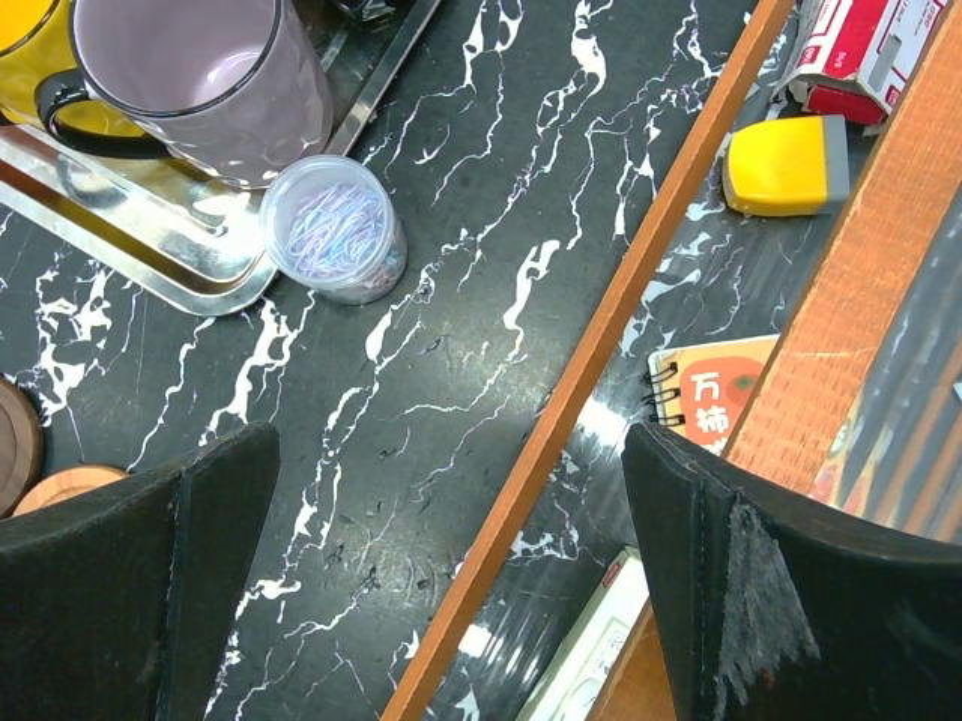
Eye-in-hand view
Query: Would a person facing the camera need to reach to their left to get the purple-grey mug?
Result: no
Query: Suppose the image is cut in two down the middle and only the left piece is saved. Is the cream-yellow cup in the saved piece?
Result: yes
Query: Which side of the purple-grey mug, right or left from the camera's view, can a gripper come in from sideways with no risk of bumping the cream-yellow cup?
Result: right
